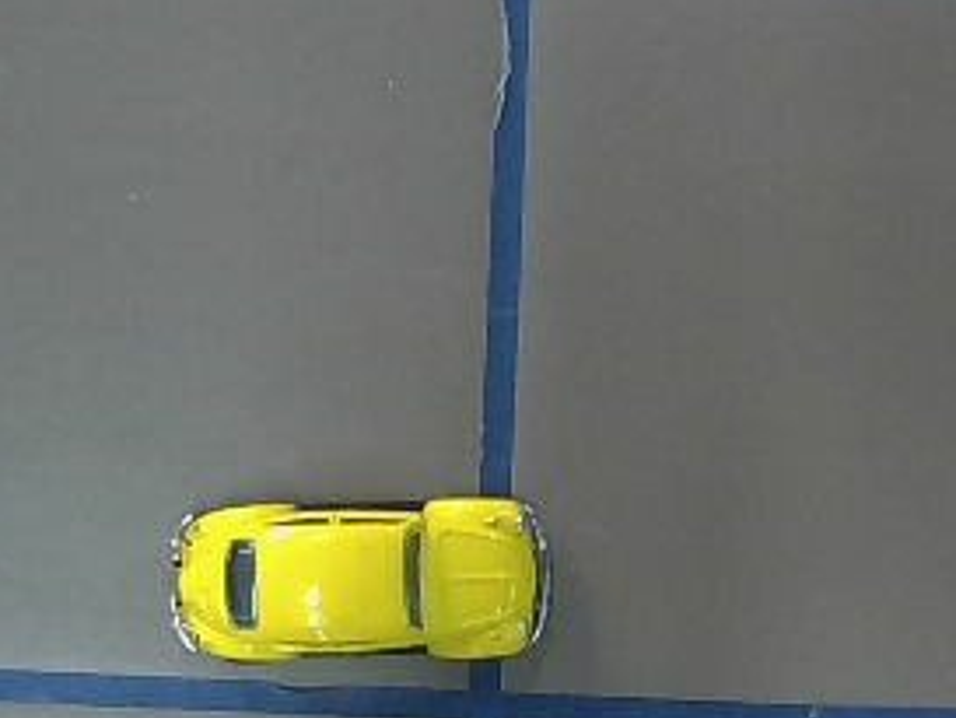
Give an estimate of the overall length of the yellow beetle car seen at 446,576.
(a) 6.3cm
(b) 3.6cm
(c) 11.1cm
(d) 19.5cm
c
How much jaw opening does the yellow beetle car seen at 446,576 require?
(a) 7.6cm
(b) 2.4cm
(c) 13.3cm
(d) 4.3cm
d
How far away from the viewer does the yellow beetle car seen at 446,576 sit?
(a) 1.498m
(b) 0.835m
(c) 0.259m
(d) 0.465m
d
